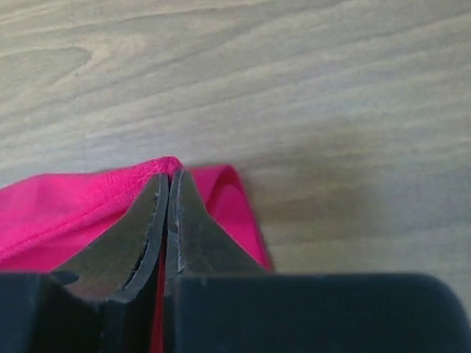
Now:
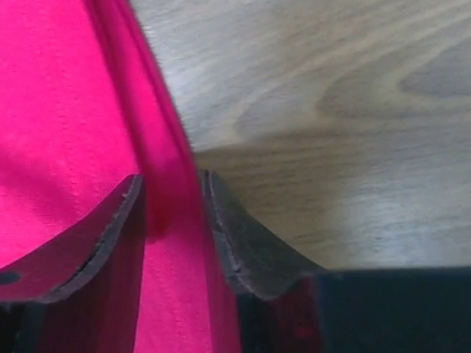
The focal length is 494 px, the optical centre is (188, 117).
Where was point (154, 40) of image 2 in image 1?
hidden
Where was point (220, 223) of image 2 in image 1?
on the gripper
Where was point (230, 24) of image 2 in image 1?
hidden
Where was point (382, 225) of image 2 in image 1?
out of view
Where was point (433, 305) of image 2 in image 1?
on the gripper
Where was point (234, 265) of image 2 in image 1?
on the gripper
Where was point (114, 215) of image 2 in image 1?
on the gripper
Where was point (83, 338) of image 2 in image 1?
on the gripper
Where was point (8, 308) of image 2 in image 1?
on the gripper
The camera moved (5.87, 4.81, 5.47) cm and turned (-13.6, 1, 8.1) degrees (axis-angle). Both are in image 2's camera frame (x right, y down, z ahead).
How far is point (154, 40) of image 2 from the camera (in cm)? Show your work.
In image 1: hidden, so can't triangulate
Depth ≈ 15.7 cm
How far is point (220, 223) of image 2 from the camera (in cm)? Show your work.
In image 1: it moves with the camera, so can't triangulate
Depth ≈ 10.2 cm
